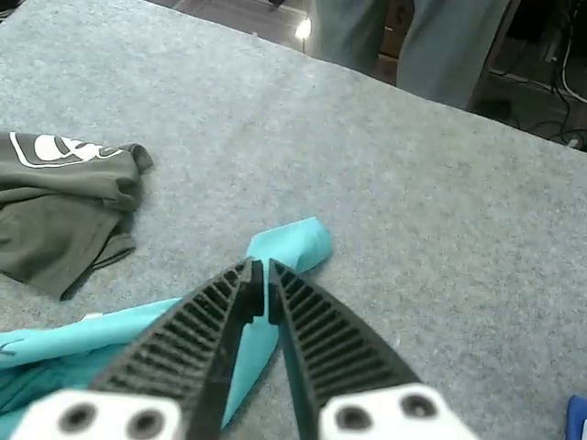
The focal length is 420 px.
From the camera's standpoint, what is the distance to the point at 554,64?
142.6 cm

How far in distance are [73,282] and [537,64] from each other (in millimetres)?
1596

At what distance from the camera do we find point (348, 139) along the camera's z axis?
16.98 inches

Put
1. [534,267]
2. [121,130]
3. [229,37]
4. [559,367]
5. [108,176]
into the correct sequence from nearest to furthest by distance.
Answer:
[559,367]
[534,267]
[108,176]
[121,130]
[229,37]

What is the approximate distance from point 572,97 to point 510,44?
11.65 inches

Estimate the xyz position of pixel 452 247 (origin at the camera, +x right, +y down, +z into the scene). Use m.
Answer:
(0.144, 0.029, 0.366)

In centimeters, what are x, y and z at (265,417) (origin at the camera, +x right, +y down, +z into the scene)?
(-1.7, 15.1, 31.2)

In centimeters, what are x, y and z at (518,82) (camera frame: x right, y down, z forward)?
(77.2, -44.7, 140.2)

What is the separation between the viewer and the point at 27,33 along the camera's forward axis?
564 millimetres

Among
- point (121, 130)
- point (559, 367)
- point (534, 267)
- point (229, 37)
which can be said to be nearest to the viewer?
point (559, 367)

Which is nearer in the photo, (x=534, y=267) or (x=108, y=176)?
(x=534, y=267)

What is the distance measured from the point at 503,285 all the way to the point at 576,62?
1465 mm

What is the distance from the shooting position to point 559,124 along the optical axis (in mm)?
1306

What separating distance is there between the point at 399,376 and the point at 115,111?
1.555 feet

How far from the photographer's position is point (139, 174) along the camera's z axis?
0.429 metres

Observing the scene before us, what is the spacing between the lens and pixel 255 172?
420mm

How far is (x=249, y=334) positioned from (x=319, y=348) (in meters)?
0.238

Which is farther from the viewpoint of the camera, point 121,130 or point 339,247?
point 121,130

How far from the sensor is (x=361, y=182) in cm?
40.5

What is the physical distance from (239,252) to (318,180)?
0.349 feet

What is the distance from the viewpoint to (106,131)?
0.463 m

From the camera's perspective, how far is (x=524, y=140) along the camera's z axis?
41.5 centimetres

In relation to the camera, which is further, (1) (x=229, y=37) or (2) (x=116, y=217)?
(1) (x=229, y=37)
